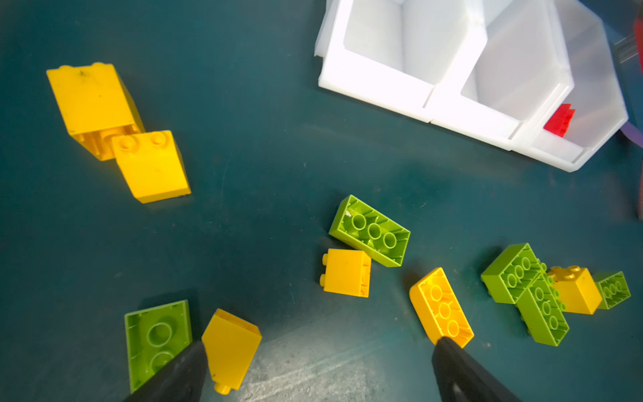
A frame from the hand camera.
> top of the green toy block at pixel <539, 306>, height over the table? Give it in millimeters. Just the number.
22
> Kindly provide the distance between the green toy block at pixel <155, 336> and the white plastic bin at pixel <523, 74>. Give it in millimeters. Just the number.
411
